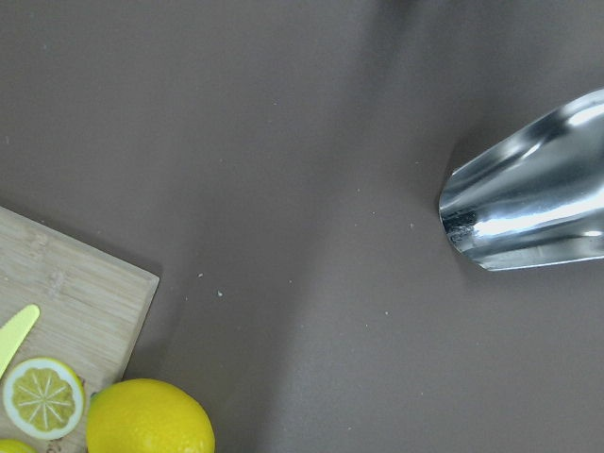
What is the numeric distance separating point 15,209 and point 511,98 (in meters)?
0.362

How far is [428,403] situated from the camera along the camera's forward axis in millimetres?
306

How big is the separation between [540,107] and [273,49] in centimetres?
18.5

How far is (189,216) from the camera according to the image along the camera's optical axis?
314 millimetres

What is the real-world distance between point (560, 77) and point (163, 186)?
0.923ft

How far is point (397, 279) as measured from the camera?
0.304m

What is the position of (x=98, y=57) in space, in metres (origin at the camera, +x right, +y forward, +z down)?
(-0.148, 0.314, -0.121)

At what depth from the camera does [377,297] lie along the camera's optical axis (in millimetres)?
306

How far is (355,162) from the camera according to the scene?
0.303 meters

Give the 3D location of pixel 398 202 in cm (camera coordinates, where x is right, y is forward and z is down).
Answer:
(6.6, 30.1, -1.6)

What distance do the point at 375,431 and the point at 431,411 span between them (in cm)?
4.2

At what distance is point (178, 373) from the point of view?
0.320 m

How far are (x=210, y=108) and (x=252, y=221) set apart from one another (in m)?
0.085

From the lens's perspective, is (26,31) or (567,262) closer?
(567,262)

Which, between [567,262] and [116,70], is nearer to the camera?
[567,262]

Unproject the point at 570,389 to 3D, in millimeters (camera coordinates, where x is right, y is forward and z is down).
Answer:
(183, 297, 112)

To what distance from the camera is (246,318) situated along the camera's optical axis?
0.314 m

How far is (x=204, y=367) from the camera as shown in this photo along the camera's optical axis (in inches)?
12.52

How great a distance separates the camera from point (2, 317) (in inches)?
12.24

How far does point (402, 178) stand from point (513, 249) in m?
0.086
